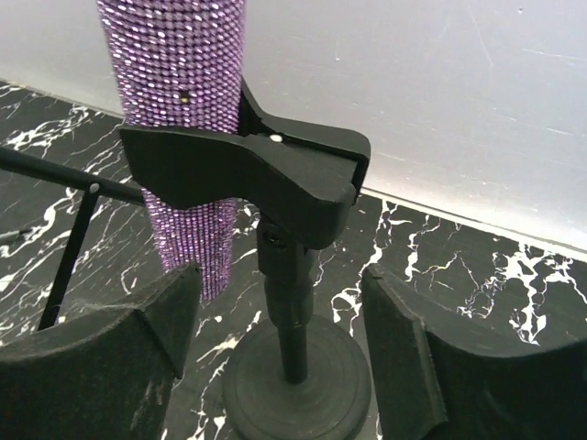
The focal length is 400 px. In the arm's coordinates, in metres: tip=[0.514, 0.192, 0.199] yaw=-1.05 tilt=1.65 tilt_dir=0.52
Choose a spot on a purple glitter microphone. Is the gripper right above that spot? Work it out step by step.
Purple glitter microphone: pixel (175, 38)
Spot straight below the gripper: (277, 271)
Gap right in the image ≈ -0.023 m
Gap up in the image ≈ 0.020 m
Image right, in the arm's axes = (cos(yaw), sin(yaw)) = (cos(-1.05), sin(-1.05)) = (0.498, -0.867)
Image up, in the arm's axes = (-sin(yaw), cos(yaw)) = (0.867, 0.498)
Move = gap right × image right + gap up × image up = -0.023 × (0.498, -0.867) + 0.020 × (0.867, 0.498) = (0.006, 0.030) m
Target = tip + move = (0.514, 0.192) + (0.006, 0.030) = (0.520, 0.222) m
Length of the move = √(0.006² + 0.030²) = 0.031 m
Lined up (within 0.02 m)? 0.031 ≥ 0.02, so no
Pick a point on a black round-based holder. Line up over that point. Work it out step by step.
Black round-based holder: pixel (296, 379)
Spot straight below the gripper: (277, 271)
Gap right in the image ≈ 0.002 m
Gap up in the image ≈ 0.028 m (as if seen from straight overhead; perspective puts the point's pixel below the landing spot)
Image right, in the arm's axes = (cos(yaw), sin(yaw)) = (cos(-1.05), sin(-1.05)) = (0.498, -0.867)
Image up, in the arm's axes = (-sin(yaw), cos(yaw)) = (0.867, 0.498)
Move = gap right × image right + gap up × image up = 0.002 × (0.498, -0.867) + 0.028 × (0.867, 0.498) = (0.025, 0.012) m
Target = tip + move = (0.514, 0.192) + (0.025, 0.012) = (0.539, 0.204) m
Length of the move = √(0.025² + 0.012²) = 0.028 m
Lined up before the move (within 0.02 m)? 0.028 ≥ 0.02, so no
